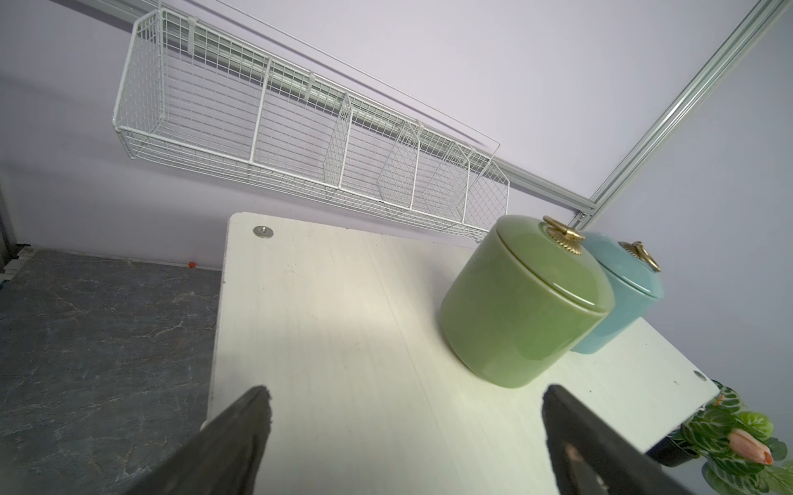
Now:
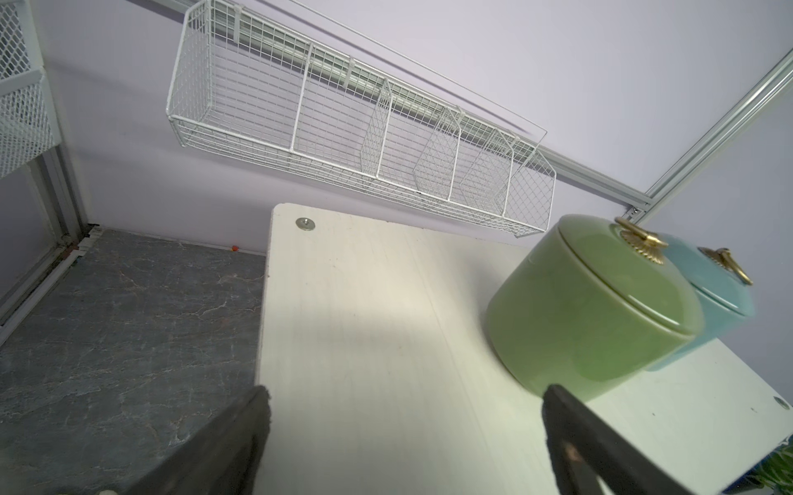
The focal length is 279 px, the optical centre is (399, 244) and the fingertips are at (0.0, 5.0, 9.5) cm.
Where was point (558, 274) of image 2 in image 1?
[497, 269]
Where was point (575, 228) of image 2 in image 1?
[509, 227]
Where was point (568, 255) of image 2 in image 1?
[504, 252]
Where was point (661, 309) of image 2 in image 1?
[579, 293]
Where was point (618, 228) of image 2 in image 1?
[545, 225]
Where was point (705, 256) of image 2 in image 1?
[624, 249]
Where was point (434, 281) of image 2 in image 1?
[391, 283]
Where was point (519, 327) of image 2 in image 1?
[468, 319]
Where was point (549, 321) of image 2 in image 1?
[492, 310]
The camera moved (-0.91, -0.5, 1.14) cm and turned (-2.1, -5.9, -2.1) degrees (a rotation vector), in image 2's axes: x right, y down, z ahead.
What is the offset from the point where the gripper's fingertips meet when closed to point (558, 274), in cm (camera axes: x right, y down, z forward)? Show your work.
In image 1: (497, 269)
Lens distortion: small
With the camera's turn undone = (497, 269) rotated by (2.1, 5.9, 2.1) degrees = (529, 264)
Disparity in x = 529 - 558 = -29 px
Pixels from centre = 529 - 399 = 130 px
Depth = (focal length * move right - pixels from centre * move ahead) / disparity = (279 * (-0.91) - 130 * 1.14) / (-29) = (-253.89 - 148.2) / (-29) = -402.09 / (-29) = 13.9 cm
Right of the camera = (x - centre x) * depth / focal length = (558 - 399) * 13.9 / 279 = 7.9 cm
Down from the camera = (y - centre y) * depth / focal length = (274 - 244) * 13.9 / 279 = 1.5 cm
From the fingertips = (right, down, depth) - fingertips = (7.9, 1.5, 13.9) - (0.0, 5.0, 9.5) = (7.9, -3.5, 4.4) cm
Between the fingers? no
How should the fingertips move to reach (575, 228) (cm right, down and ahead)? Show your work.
In image 1: (509, 227)
Lens distortion: small
With the camera's turn undone = (509, 227) rotated by (2.1, 5.9, 2.1) degrees = (545, 220)
Disparity in x = 545 - 575 = -30 px
Pixels from centre = 545 - 399 = 146 px
Depth = (focal length * move right - pixels from centre * move ahead) / disparity = (279 * (-0.91) - 146 * 1.14) / (-30) = (-253.89 - 166.44) / (-30) = -420.33 / (-30) = 14.0 cm
Right of the camera = (x - centre x) * depth / focal length = (575 - 399) * 14.0 / 279 = 8.8 cm
Down from the camera = (y - centre y) * depth / focal length = (228 - 244) * 14.0 / 279 = -0.8 cm
From the fingertips = (right, down, depth) - fingertips = (8.8, -0.8, 14.0) - (0.0, 5.0, 9.5) = (8.8, -5.8, 4.5) cm
Between the fingers? no
